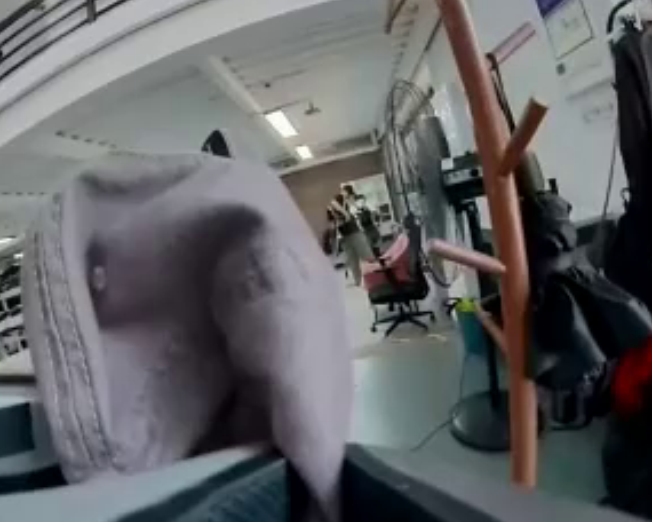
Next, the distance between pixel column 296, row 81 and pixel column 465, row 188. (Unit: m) 3.126 m.
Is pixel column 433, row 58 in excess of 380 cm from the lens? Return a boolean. False
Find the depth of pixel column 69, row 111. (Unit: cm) 222.3 cm.
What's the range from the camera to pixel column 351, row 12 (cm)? 210.3 cm.
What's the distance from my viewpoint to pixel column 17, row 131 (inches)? 86.8 in.
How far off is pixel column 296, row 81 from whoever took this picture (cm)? 359.8 cm.
